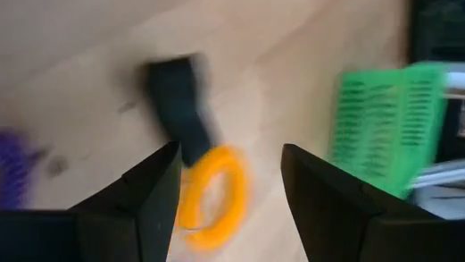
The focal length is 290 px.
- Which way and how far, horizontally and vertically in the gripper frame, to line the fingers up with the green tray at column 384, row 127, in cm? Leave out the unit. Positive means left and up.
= [-14.2, -4.5]
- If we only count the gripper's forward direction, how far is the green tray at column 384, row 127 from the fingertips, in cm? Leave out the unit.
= 12.4
